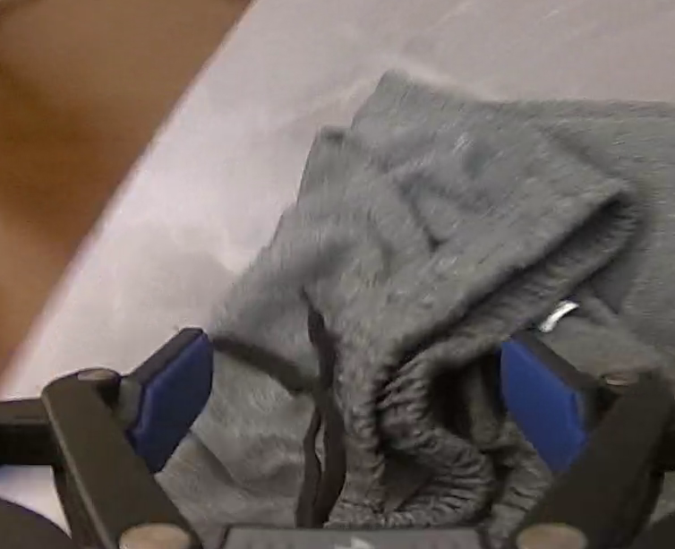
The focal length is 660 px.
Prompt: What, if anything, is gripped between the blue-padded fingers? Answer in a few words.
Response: nothing, the gripper is open

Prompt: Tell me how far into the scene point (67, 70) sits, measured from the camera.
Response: about 2.04 m

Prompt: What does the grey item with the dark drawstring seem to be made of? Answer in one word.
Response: fabric

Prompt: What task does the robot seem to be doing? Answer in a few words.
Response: handling or folding clothing

